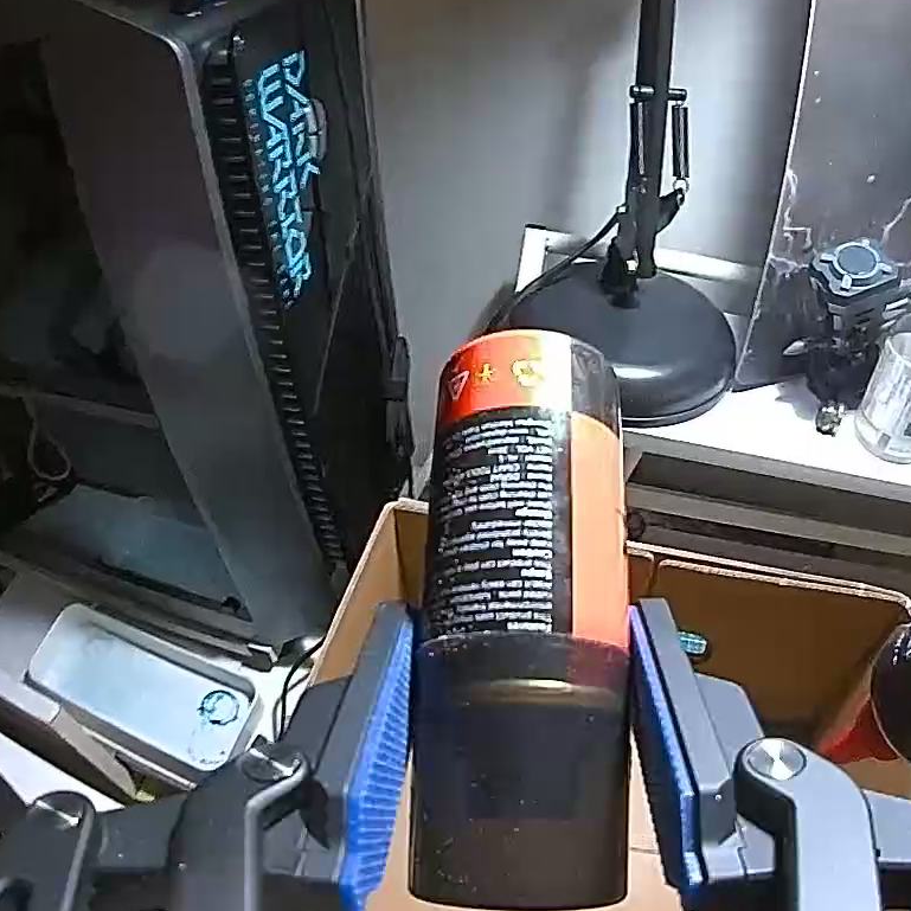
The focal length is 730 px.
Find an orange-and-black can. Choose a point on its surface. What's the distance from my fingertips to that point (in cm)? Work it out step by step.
Where the fingertips would meet: at (525, 628), depth ≈ 13.1 cm
Orange-and-black can: at (518, 688), depth ≈ 9.6 cm
Forward = object depth − fingertip depth = 9.6 − 13.1 = -3.5 cm
Right of the fingertips ≈ -0.1 cm
Down from the fingertips ≈ 0.0 cm
Straight-line distance = √(forward² + right² + down²) = √((-3.5)² + (-0.1)² + 0.0²) = 3.5 cm
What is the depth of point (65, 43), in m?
0.233
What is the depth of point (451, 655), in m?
0.101
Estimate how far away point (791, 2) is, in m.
0.393
